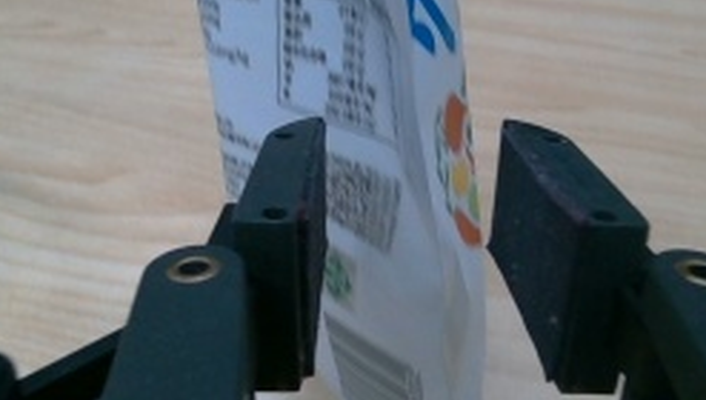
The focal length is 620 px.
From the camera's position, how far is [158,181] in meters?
0.245

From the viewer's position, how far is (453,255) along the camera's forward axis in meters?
0.095

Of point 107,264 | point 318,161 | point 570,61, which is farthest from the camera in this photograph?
point 570,61

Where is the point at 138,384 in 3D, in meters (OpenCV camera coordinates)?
(-0.018, 0.016, 0.055)

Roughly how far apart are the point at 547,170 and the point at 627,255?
0.057 ft

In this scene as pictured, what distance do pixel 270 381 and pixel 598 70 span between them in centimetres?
25.2

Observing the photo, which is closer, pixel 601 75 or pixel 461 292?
pixel 461 292

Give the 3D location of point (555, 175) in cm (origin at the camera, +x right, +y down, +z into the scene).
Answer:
(2.7, -0.3, 8.4)

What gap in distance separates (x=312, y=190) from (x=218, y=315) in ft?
0.083

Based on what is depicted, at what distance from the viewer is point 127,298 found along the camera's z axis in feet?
0.665

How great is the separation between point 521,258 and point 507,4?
279 mm

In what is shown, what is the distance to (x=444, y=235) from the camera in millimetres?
94

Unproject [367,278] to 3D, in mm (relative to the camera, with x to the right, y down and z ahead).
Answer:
(3, 13, 109)

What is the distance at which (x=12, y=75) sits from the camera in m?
0.315

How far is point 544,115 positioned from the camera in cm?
26.0

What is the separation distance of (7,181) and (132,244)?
0.074 meters

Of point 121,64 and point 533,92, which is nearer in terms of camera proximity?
point 533,92

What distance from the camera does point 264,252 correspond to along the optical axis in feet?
0.242

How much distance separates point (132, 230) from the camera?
0.225 meters

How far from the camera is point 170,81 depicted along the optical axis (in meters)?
0.301

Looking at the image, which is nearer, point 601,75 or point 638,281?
point 638,281

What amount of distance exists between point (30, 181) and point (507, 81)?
0.683 feet

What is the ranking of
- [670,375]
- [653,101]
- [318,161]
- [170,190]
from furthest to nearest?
[653,101], [170,190], [318,161], [670,375]
